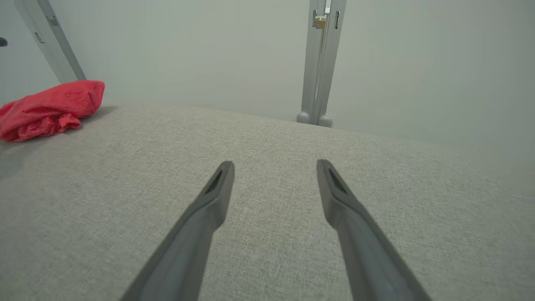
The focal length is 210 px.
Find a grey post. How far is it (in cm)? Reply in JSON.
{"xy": [319, 62], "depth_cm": 54.0}
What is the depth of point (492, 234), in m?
0.173
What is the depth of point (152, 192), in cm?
21.4
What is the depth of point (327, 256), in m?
0.161
